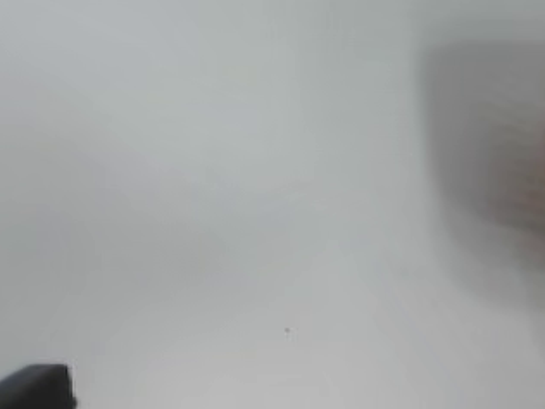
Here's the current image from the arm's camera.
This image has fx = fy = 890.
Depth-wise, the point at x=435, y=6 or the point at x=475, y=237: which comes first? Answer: point at x=475, y=237
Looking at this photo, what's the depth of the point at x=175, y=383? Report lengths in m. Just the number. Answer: 0.411
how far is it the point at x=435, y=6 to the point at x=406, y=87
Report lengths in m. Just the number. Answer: 0.082
